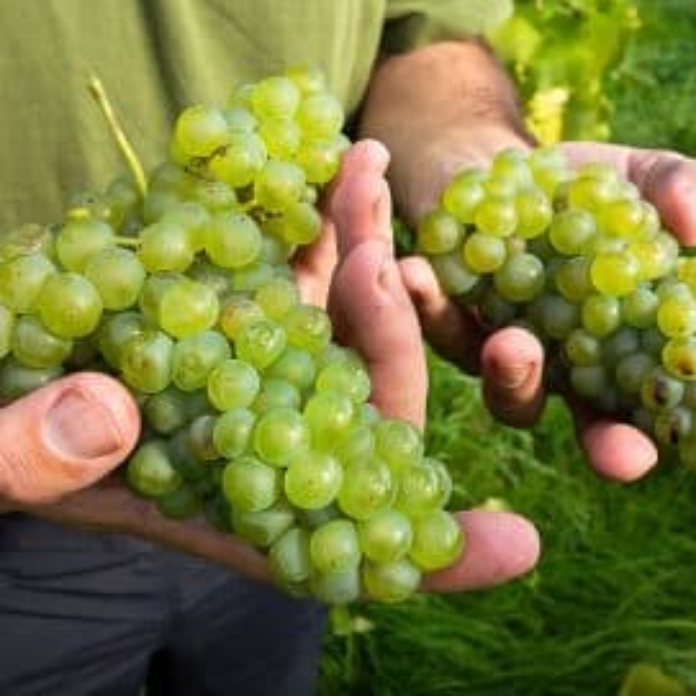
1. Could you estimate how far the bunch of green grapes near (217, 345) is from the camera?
Approx. 0.599 meters
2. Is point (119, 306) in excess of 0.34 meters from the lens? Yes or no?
Yes
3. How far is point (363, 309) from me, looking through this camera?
Approx. 0.632 meters
